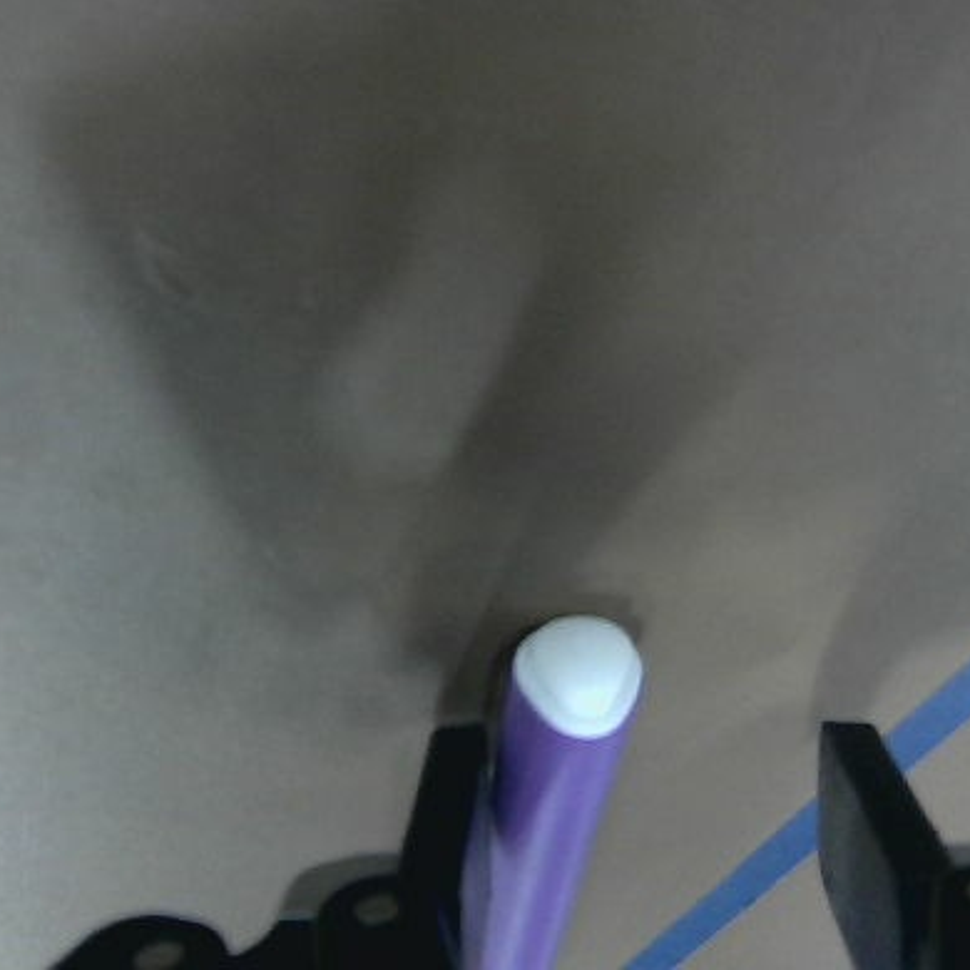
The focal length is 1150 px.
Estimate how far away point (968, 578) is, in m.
0.147
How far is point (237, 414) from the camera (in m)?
0.114
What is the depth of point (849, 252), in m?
0.111
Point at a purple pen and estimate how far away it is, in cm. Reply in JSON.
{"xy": [570, 702], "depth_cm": 13.1}
